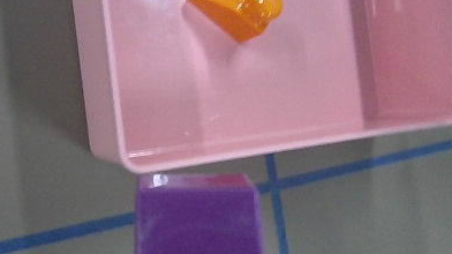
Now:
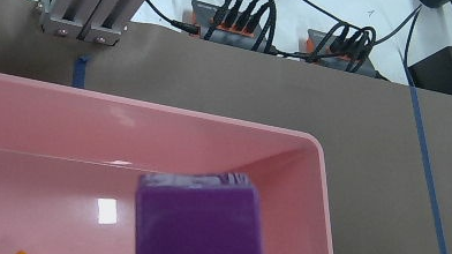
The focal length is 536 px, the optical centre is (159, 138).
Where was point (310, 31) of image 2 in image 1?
out of view
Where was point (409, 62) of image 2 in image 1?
out of view
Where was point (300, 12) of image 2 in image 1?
out of view
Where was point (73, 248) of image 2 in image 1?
out of view
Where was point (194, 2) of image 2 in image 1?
out of view
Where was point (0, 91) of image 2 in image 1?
out of view
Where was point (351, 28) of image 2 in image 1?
out of view
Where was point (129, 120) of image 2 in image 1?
out of view
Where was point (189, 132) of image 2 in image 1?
out of view
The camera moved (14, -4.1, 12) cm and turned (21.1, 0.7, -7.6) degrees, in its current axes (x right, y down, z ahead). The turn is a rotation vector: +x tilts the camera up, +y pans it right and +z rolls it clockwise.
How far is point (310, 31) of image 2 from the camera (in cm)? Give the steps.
In image 1: out of view, so can't triangulate
Depth by eye ≈ 72.1 cm
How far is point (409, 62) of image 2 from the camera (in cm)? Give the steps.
In image 1: out of view, so can't triangulate
Depth by eye ≈ 81.3 cm
